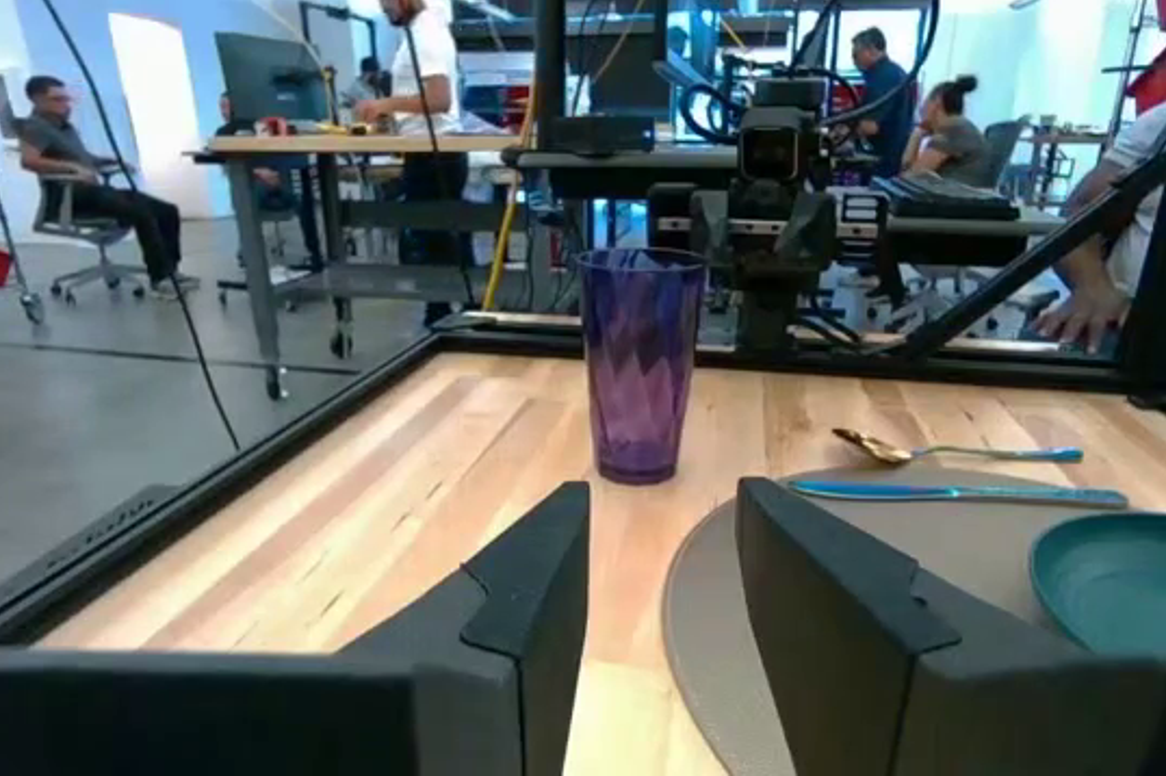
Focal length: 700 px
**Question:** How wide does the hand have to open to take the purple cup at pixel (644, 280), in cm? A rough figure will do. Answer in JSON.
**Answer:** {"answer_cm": 7}

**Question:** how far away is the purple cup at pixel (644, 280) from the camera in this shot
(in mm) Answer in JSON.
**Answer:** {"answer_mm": 448}

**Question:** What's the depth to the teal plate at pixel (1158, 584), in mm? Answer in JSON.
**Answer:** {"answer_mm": 385}

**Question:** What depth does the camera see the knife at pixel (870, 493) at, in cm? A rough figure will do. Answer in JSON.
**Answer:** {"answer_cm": 50}

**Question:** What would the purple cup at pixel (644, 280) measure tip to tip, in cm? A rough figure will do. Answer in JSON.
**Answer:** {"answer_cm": 17}

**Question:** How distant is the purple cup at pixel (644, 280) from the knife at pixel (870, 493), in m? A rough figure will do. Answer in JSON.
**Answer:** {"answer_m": 0.22}

